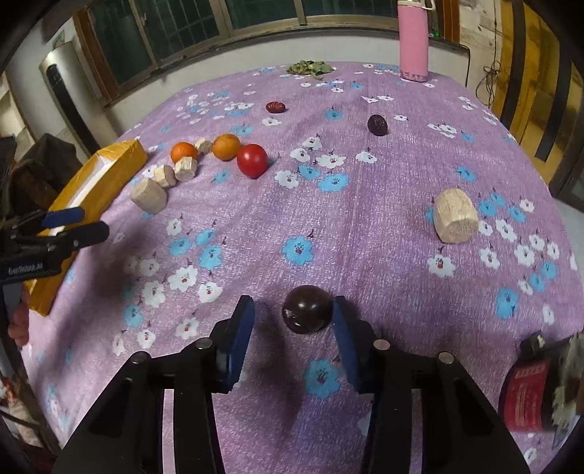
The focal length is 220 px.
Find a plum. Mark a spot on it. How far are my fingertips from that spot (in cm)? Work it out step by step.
Where the fingertips would meet: at (292, 304), depth: about 12.9 cm
Plum: at (307, 314), depth: about 10.7 cm
Forward = object depth - fingertip depth = 10.7 - 12.9 = -2.2 cm
Right of the fingertips: about 0.8 cm
Down from the fingertips: about -0.1 cm
Total distance = sqrt(forward^2 + right^2 + down^2) = sqrt((-2.2)^2 + 0.8^2 + (-0.1)^2) = 2.3 cm
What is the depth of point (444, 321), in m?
0.102
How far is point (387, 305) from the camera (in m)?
0.117
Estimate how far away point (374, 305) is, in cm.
11.8
